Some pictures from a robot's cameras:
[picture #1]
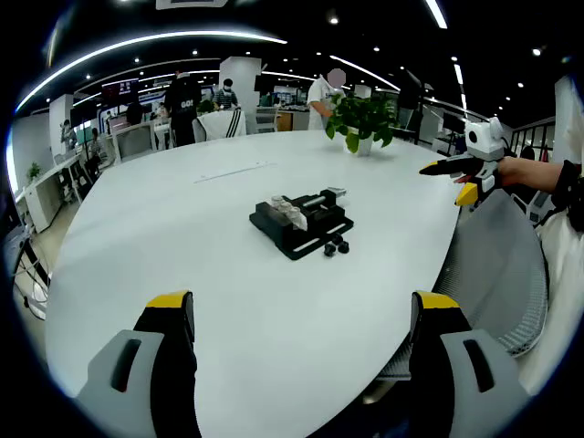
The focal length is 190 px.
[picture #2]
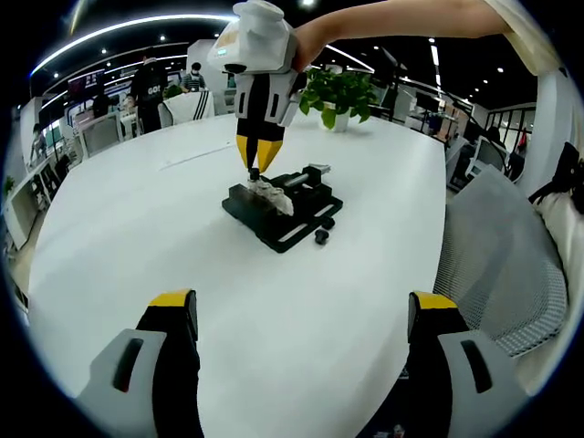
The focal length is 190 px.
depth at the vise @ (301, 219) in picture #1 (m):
0.29
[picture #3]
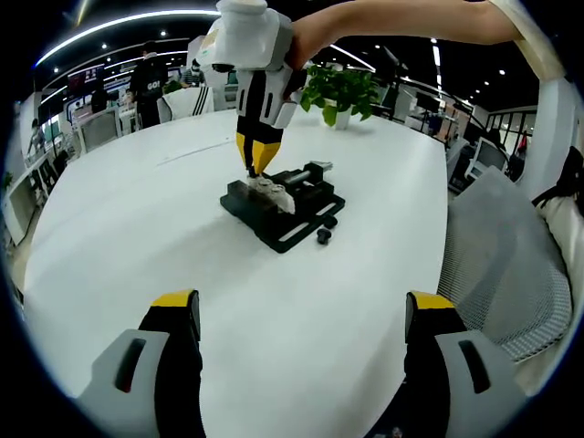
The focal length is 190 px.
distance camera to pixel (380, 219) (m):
0.29
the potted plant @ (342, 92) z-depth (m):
0.66
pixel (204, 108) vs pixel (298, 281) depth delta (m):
0.73
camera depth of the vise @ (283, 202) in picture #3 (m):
0.23
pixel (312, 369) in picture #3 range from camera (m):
0.12
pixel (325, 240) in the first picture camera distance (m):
0.31
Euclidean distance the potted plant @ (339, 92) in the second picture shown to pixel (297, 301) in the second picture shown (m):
0.78
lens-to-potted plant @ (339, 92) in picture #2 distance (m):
0.67
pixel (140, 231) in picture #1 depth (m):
0.29
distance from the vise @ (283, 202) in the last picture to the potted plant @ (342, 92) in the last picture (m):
0.67
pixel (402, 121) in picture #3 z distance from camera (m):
4.32
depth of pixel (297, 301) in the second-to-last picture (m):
0.18
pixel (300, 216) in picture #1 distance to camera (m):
0.29
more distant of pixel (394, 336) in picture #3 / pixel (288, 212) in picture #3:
pixel (288, 212) in picture #3
